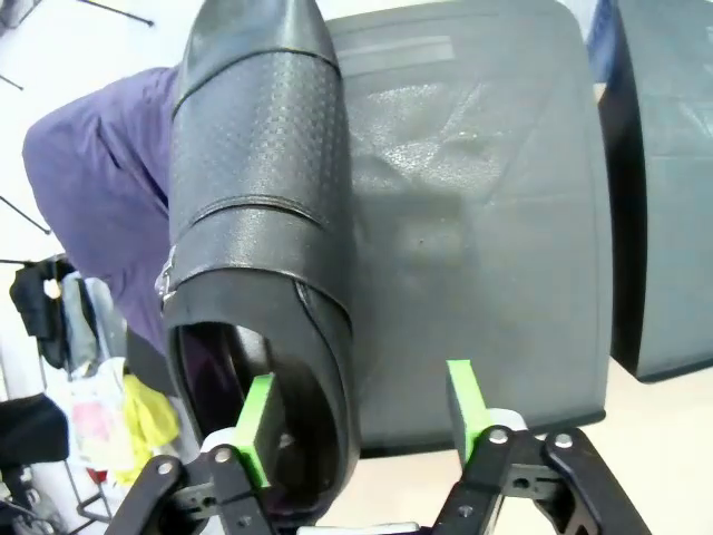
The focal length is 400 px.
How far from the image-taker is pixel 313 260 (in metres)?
0.129

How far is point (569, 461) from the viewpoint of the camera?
0.281 feet

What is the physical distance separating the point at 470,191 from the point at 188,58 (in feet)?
0.519

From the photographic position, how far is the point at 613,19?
6.65 inches

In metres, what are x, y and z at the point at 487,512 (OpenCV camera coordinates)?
(0.029, 0.054, 0.077)

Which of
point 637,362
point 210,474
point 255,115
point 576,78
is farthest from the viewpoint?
point 637,362

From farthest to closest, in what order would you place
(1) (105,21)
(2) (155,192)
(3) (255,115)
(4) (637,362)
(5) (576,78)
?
(1) (105,21), (2) (155,192), (4) (637,362), (5) (576,78), (3) (255,115)

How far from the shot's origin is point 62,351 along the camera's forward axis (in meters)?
1.267

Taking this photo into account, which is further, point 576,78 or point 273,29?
point 576,78

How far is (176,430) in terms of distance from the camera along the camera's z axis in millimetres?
1323

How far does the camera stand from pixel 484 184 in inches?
7.70

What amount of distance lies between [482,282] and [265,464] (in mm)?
146

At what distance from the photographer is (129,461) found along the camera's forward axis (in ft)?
3.899

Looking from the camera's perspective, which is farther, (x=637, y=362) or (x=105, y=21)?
(x=105, y=21)

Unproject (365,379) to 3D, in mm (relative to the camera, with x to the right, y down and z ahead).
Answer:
(5, 61, 229)

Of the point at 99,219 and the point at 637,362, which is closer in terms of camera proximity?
the point at 637,362

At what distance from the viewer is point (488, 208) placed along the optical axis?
0.198 meters

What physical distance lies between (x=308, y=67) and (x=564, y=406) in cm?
23.2

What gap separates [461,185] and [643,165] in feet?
0.369

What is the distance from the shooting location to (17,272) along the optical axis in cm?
124.4

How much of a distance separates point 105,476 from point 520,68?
1.851m

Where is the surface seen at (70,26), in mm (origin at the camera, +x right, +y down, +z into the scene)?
(-1536, -1331, 1470)

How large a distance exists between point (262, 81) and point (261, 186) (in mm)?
49
